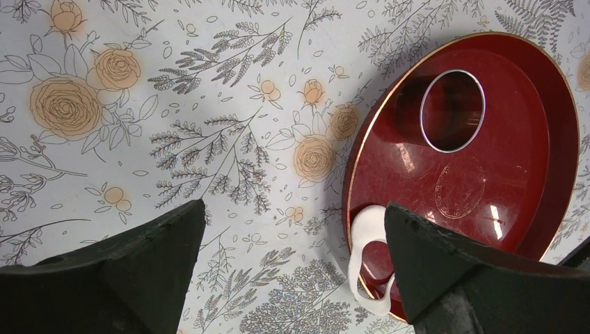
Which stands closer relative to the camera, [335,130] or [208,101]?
[208,101]

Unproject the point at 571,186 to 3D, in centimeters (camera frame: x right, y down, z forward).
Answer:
(32.4, 2.0, 34.8)

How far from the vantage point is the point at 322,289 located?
29.3cm

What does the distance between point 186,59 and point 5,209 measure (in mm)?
155

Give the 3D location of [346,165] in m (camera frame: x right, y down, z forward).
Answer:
(0.046, -0.004, 0.273)

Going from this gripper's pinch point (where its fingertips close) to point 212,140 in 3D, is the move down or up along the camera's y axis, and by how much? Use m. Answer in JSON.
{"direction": "up", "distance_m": 0.042}

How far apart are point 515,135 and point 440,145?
5.29 inches

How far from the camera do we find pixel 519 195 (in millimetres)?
356

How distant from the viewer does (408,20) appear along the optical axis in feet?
0.87

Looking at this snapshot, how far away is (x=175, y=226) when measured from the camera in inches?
4.45

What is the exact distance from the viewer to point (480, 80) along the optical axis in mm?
301

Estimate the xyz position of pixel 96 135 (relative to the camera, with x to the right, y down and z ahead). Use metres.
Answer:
(-0.138, -0.024, 0.204)

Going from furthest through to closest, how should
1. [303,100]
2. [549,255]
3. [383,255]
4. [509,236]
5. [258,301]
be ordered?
1. [549,255]
2. [509,236]
3. [383,255]
4. [258,301]
5. [303,100]

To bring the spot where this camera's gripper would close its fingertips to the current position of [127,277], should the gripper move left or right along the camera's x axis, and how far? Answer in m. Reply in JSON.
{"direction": "left", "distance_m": 0.044}

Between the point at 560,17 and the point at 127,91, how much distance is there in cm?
43.7

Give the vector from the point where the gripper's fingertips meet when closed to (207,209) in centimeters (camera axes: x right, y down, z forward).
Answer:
(-6.9, 1.3, 9.0)

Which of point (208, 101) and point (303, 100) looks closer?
point (208, 101)

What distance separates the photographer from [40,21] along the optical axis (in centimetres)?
18.2

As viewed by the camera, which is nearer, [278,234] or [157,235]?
[157,235]

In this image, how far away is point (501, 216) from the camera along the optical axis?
1.162 ft

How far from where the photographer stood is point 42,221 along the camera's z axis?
204 mm

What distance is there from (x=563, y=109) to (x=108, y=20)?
1.447 feet

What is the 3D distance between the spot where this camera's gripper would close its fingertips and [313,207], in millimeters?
124

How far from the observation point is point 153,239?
96 millimetres

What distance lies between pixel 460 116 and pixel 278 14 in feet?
0.62

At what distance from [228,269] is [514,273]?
0.23 meters

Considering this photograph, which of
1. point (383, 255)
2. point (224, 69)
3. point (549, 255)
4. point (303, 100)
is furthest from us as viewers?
point (549, 255)
